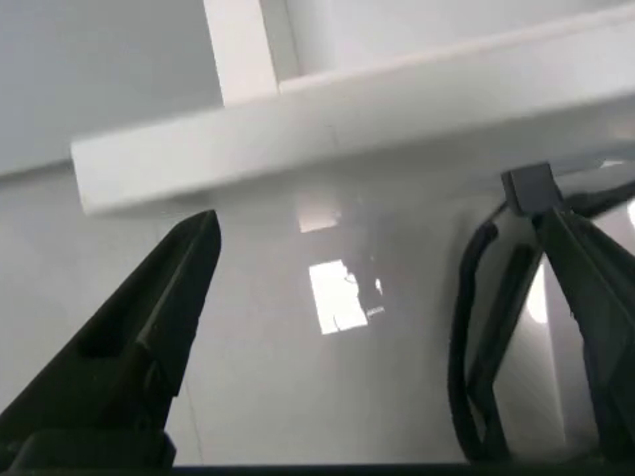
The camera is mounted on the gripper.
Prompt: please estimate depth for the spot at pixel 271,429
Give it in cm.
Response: It's about 62.5 cm away.

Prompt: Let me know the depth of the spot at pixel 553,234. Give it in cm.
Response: Looks like 11.4 cm.

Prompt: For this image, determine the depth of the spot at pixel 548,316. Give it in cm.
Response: Approximately 37.3 cm.

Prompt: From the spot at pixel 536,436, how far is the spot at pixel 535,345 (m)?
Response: They're about 0.086 m apart.

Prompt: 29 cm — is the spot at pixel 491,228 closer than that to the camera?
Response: Nope

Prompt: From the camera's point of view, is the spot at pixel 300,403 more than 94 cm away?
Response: Nope

